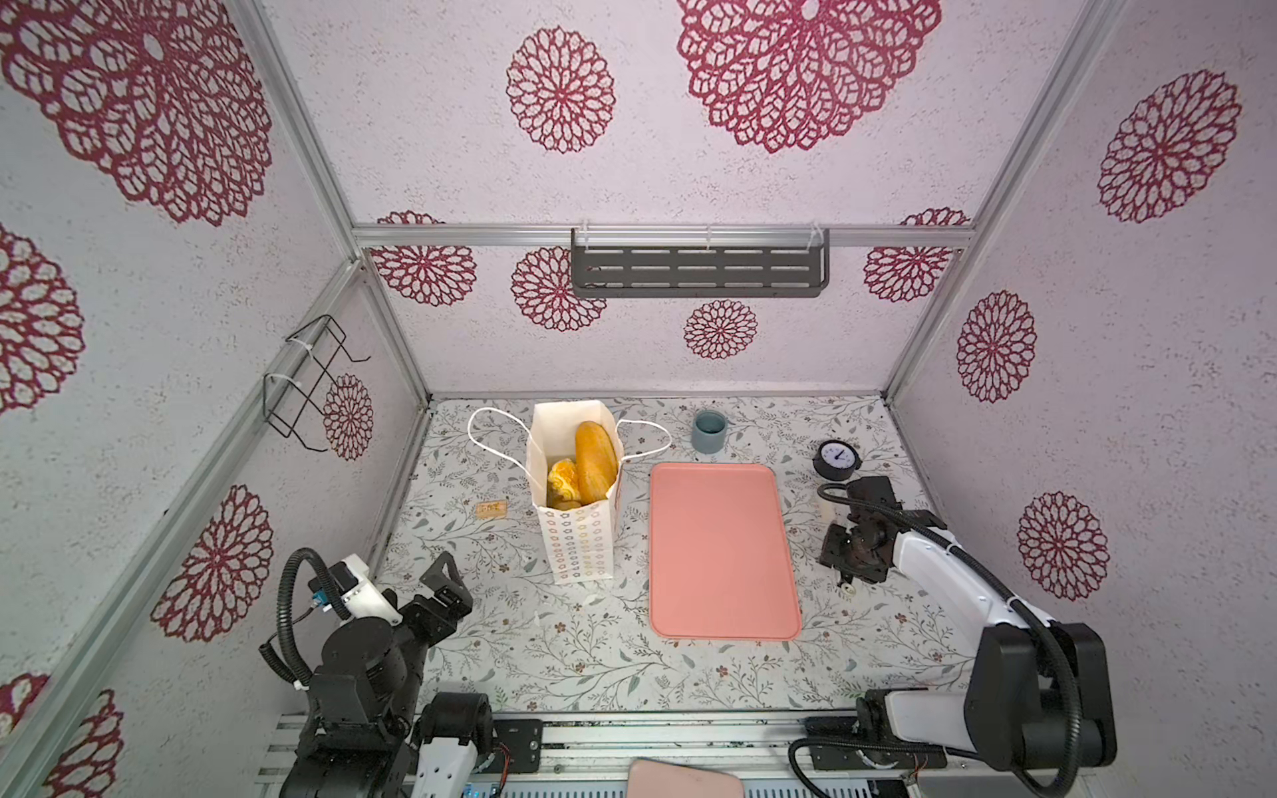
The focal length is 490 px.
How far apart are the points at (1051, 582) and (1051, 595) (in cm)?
2.1
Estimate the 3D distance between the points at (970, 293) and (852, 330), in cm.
23.1
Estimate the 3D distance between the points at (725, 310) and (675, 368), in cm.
19.7
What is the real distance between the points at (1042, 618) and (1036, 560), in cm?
50.4
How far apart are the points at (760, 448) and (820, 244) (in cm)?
44.4
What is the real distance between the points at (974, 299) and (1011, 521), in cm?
43.9
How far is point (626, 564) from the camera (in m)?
0.955
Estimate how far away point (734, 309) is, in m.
1.111
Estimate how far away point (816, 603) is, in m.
0.904
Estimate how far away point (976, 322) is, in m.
0.990
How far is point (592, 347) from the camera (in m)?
1.174
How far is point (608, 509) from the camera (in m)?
0.750
